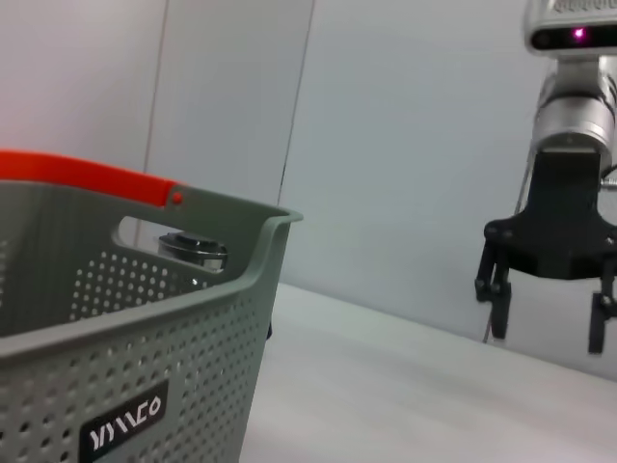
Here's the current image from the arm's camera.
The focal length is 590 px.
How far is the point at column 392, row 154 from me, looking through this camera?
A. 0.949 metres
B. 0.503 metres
A. 0.949 metres
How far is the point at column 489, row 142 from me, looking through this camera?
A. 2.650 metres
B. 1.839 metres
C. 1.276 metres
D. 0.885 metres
D. 0.885 metres
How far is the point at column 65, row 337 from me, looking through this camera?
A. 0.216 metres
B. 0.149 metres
A. 0.216 metres
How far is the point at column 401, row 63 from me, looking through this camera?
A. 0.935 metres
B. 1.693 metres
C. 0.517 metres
A. 0.935 metres
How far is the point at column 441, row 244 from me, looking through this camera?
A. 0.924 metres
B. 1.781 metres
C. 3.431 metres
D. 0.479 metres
A. 0.924 metres
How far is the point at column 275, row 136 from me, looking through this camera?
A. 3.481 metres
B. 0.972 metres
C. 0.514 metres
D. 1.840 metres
B. 0.972 metres
